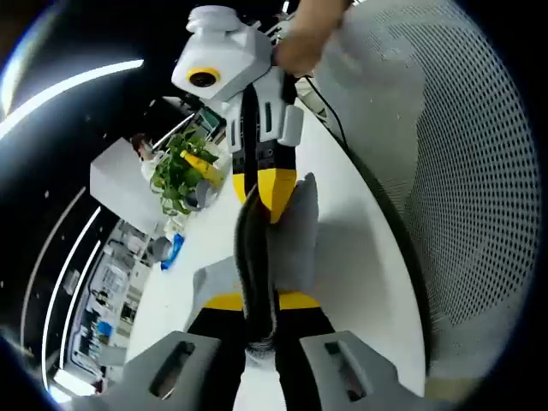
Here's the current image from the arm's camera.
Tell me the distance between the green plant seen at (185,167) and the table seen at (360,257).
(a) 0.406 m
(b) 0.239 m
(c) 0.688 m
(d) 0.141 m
(c)
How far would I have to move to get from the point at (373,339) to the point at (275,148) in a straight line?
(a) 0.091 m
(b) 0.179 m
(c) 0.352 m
(b)
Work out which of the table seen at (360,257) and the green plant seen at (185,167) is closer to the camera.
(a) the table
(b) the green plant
(a)
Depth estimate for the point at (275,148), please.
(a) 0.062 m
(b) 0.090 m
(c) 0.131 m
(c)
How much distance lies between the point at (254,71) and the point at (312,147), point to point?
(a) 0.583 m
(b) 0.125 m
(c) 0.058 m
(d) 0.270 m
(d)
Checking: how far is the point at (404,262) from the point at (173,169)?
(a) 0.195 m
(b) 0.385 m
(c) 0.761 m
(c)
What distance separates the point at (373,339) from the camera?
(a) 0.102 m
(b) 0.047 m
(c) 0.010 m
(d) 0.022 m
(a)
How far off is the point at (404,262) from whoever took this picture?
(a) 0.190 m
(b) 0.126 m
(b)
